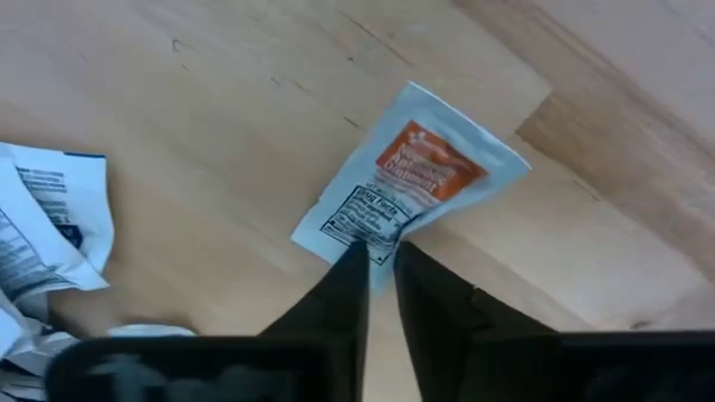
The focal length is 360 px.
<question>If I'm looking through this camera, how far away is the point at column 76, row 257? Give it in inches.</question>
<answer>Approximately 4.0 in</answer>
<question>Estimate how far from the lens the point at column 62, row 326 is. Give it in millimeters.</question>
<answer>Approximately 129 mm</answer>
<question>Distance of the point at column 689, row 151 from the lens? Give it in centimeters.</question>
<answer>Approximately 8.4 cm</answer>
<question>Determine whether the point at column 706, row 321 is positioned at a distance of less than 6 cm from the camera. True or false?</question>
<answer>False</answer>
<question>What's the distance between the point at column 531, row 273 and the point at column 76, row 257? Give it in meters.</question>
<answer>Approximately 0.129 m</answer>
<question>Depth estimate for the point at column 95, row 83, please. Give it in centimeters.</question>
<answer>Approximately 9.1 cm</answer>
